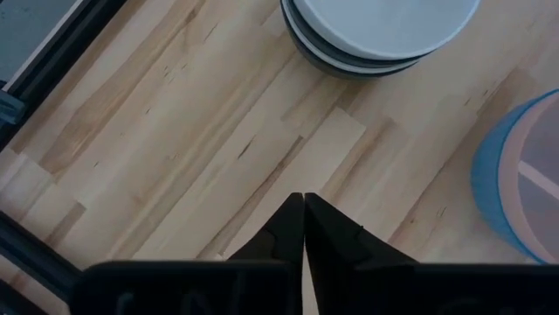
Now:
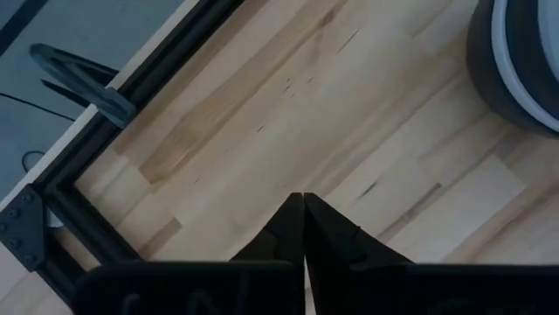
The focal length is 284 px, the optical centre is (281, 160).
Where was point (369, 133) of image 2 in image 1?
[238, 103]
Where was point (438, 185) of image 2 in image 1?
[300, 138]
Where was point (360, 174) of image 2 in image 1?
[236, 138]
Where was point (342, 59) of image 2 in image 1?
[208, 48]
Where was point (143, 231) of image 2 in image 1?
[48, 220]
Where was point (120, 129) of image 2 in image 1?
[15, 128]
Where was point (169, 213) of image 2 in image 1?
[72, 199]
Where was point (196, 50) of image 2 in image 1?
[81, 52]
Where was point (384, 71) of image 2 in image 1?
[242, 53]
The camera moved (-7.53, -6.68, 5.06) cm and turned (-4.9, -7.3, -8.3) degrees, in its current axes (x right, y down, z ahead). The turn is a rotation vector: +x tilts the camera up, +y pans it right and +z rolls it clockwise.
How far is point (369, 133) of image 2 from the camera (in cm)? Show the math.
Match in image 1: (238, 103)
Lens distortion: small
Without the rotation = (238, 103) rotated by (4.9, 7.3, 8.3) degrees = (284, 75)
Disparity in x = 284 - 369 = -85 px
Pixels from centre = 284 - 281 = 3 px
Depth = (focal length * move right - pixels from centre * move ahead) / disparity = (284 * (-7.53) - 3 * 5.06) / (-85) = (-2138.52 - 15.18) / (-85) = -2153.7 / (-85) = 25.3 cm
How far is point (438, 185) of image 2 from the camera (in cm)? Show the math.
Match in image 1: (300, 138)
Lens distortion: small
Without the rotation = (300, 138) rotated by (4.9, 7.3, 8.3) degrees = (342, 119)
Disparity in x = 342 - 438 = -96 px
Pixels from centre = 342 - 281 = 61 px
Depth = (focal length * move right - pixels from centre * move ahead) / disparity = (284 * (-7.53) - 61 * 5.06) / (-96) = (-2138.52 - 308.66) / (-96) = -2447.18 / (-96) = 25.5 cm
